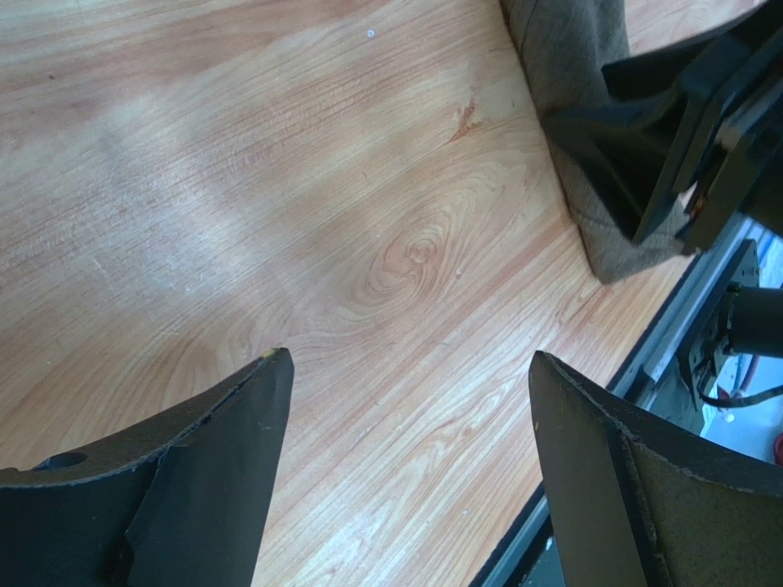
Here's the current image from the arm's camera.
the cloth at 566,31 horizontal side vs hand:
right
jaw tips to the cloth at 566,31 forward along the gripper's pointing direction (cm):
17.1
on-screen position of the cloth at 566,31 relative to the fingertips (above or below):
above
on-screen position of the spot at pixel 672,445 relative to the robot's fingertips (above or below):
below
